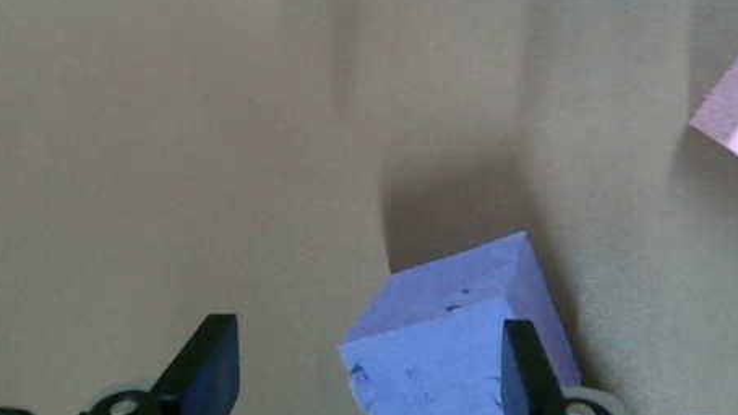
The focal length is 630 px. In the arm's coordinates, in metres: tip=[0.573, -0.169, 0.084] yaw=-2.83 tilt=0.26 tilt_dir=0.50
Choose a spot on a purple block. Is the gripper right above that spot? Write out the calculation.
Purple block: pixel (420, 354)
Where the gripper would land: (413, 293)
Offset right in the image ≈ 0.007 m
Offset up in the image ≈ -0.012 m
Image right, in the arm's axes = (cos(yaw), sin(yaw)) = (cos(-2.83), sin(-2.83)) = (-0.952, -0.307)
Image up, in the arm's axes = (-sin(yaw), cos(yaw)) = (0.307, -0.952)
Move = offset right × image right + offset up × image up = 0.007 × (-0.952, -0.307) + (-0.012) × (0.307, -0.952) = (-0.010, 0.009) m
Goal = tip + move = (0.573, -0.169) + (-0.010, 0.009) = (0.563, -0.160) m
Distance to move = √((-0.010)² + 0.009²) = 0.013 m
Lined up (within 0.02 m)? 0.013 < 0.02, so yes
